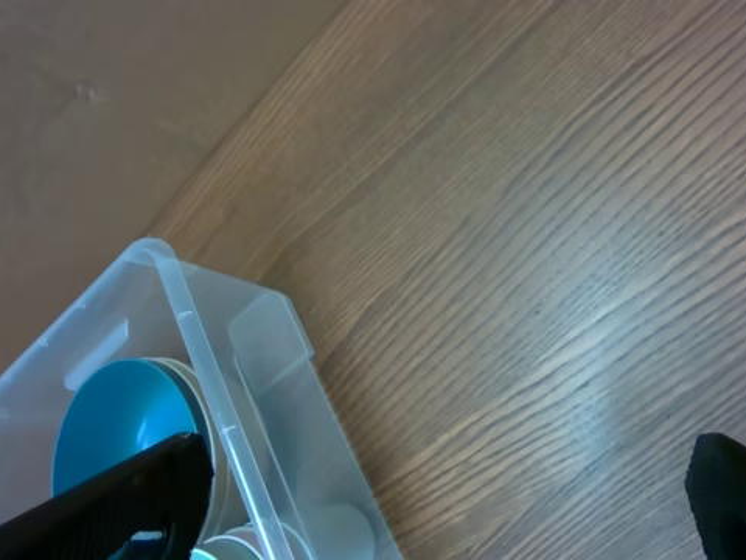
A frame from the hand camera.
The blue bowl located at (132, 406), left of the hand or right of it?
Left, that's it.
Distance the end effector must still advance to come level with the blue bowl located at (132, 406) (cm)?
27.3cm more.
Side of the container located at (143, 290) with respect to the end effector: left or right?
Looks like left.
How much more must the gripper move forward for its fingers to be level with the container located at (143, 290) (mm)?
Around 270mm to go.
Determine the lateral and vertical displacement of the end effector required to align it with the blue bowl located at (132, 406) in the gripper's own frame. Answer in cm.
Move 26.8cm left and 20.9cm down.
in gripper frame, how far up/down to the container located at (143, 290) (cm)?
Move the gripper 9.6cm down.
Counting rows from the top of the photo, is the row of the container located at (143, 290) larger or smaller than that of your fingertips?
The row number is smaller for the container located at (143, 290).
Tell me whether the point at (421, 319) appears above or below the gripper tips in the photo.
In the photo, the point at (421, 319) is above the gripper tips.
